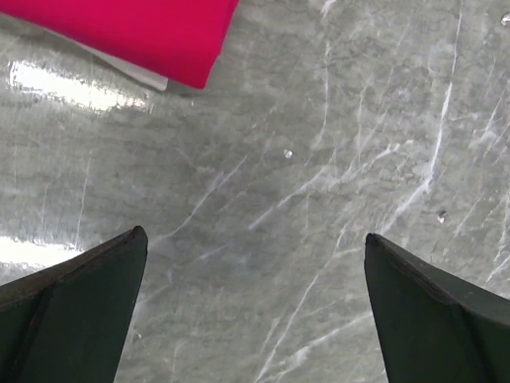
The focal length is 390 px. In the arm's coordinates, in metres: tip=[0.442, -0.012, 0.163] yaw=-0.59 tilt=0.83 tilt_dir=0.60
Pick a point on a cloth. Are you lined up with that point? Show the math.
Cloth: at (155, 11)
Where the gripper would land, going straight down: (187, 194)
Error right in the picture ≈ -0.027 m
Error up in the picture ≈ 0.102 m
Picture right, in the arm's axes = (cos(yaw), sin(yaw)) = (cos(-0.59), sin(-0.59)) = (0.831, -0.556)
Picture up, in the arm's axes = (-sin(yaw), cos(yaw)) = (0.556, 0.831)
Move = error right · picture right + error up · picture up = -0.027 · (0.831, -0.556) + 0.102 · (0.556, 0.831) = (0.034, 0.100) m
Target = tip + move = (0.442, -0.012) + (0.034, 0.100) = (0.476, 0.088) m
Length of the move = √(0.034² + 0.100²) = 0.106 m
Lined up (within 0.02 m)? 0.106 ≥ 0.02, so no
